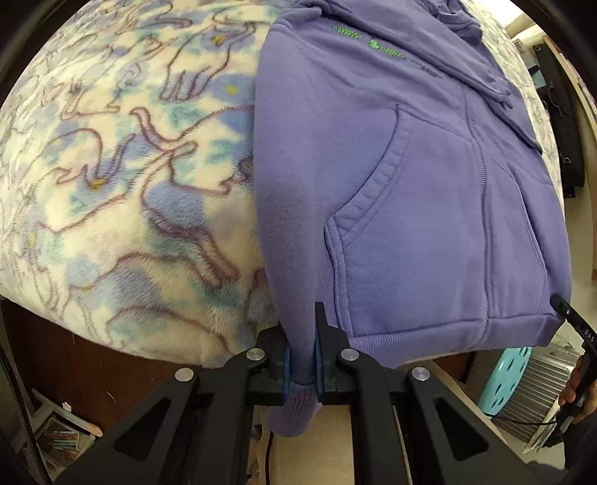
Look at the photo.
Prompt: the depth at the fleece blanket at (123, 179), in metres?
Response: About 0.115m

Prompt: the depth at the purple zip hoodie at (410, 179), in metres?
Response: About 0.151m

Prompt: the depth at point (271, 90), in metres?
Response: About 0.116m

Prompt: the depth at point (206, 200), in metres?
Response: About 0.125m

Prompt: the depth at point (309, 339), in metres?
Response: About 0.090m

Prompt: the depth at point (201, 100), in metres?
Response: About 0.133m

